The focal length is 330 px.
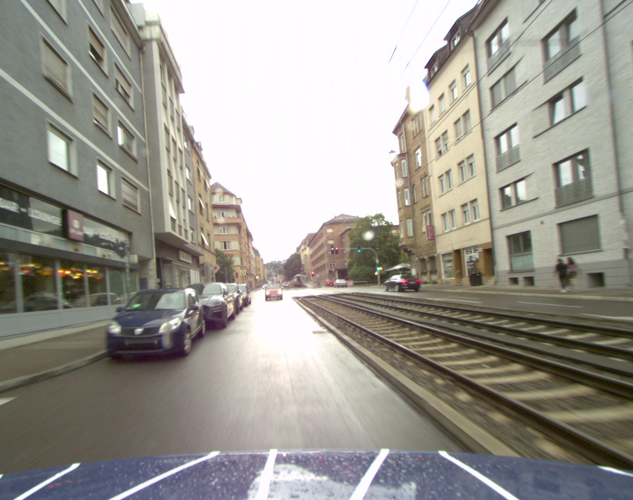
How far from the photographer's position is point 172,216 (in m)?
18.6

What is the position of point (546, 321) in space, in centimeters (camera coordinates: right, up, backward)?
(637, -209, -1010)

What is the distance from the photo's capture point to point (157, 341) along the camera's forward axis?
20.0 feet

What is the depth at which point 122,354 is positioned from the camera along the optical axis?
5.89 m

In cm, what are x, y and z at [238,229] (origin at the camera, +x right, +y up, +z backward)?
(-1687, 423, -6916)

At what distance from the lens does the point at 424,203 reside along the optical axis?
121 ft

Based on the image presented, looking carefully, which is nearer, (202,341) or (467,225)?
(202,341)

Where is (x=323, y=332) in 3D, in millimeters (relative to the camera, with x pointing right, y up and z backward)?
(158, -2718, -10728)

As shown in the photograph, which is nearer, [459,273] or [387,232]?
[459,273]

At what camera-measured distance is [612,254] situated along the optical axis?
58.0ft

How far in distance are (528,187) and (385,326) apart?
16820mm

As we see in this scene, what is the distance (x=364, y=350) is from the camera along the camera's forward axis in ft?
25.1

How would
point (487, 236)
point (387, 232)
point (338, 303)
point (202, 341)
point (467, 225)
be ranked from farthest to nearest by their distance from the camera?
1. point (387, 232)
2. point (467, 225)
3. point (487, 236)
4. point (338, 303)
5. point (202, 341)

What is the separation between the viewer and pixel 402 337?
9472 mm

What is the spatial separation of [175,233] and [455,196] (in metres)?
23.7

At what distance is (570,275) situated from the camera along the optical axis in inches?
717

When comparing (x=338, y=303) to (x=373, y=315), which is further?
(x=338, y=303)

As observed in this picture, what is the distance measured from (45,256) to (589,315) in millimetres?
16433

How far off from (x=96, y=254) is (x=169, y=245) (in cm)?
960

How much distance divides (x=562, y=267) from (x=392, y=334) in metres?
13.0

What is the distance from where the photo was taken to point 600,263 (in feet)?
59.8

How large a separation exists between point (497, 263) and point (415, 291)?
6.30 metres

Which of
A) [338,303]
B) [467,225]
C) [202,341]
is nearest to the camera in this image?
[202,341]
